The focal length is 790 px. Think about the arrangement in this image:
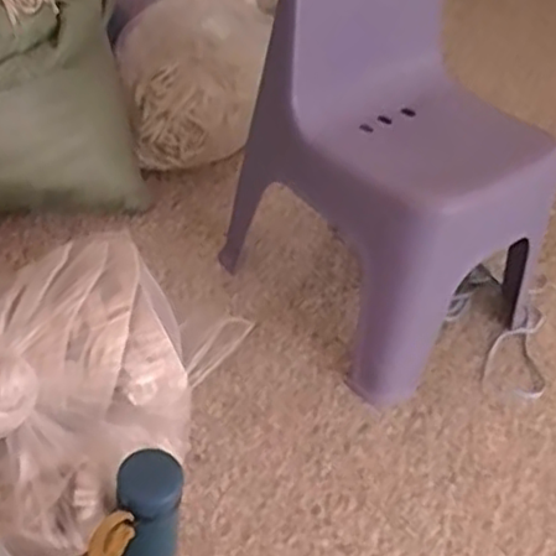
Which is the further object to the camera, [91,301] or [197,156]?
[197,156]

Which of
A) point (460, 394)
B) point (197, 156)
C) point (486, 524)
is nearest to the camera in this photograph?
point (486, 524)

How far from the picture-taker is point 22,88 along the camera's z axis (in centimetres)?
112.6

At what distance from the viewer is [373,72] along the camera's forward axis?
1.105m

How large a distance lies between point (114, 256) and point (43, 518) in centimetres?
29.3

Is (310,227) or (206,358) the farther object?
(310,227)

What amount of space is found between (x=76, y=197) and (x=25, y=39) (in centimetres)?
28.0

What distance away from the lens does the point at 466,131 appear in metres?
1.174

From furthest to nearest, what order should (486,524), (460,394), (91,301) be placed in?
(460,394)
(486,524)
(91,301)

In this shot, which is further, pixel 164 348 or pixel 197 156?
pixel 197 156

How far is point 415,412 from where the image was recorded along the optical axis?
1.134 meters

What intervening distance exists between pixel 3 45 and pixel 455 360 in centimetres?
80.0

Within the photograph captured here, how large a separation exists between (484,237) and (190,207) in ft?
1.781

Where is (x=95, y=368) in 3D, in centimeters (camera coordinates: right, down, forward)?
(-19.2, 9.5, 83.6)

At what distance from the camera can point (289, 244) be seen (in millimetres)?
1345

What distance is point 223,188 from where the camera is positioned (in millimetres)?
1397

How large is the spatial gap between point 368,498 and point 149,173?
0.673 metres

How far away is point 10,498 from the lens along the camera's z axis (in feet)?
2.594

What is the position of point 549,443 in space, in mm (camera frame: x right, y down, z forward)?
(373, 228, 1128)

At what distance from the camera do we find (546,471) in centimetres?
109.5

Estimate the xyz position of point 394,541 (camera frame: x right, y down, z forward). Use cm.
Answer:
(14.1, 32.0, 99.2)

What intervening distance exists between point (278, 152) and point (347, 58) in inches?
6.28

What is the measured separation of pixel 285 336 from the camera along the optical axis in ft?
3.971
